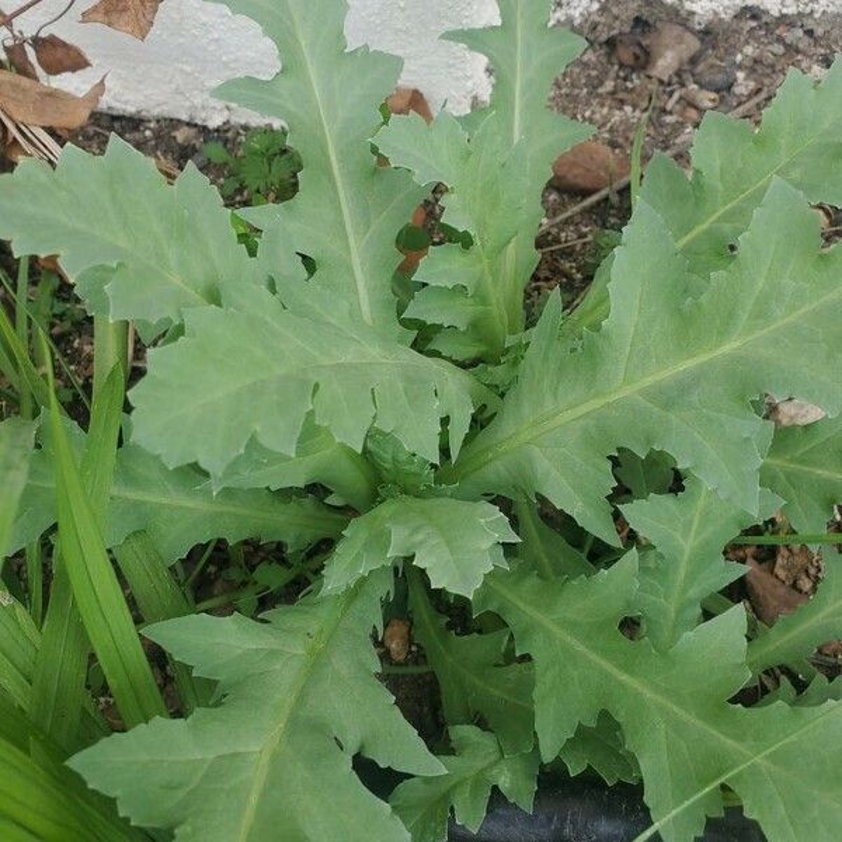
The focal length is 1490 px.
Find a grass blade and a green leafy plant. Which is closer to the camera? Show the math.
Grass blade: pixel (98, 566), depth ~ 58.2 cm
Green leafy plant: pixel (258, 166), depth ~ 77.3 cm
Depths: 58.2 < 77.3
Answer: grass blade
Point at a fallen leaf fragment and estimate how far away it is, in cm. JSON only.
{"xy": [588, 169], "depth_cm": 77.9}
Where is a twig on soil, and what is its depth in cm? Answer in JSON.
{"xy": [625, 181], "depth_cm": 78.0}
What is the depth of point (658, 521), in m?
0.606
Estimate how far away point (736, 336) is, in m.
0.574
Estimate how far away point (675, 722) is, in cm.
58.2
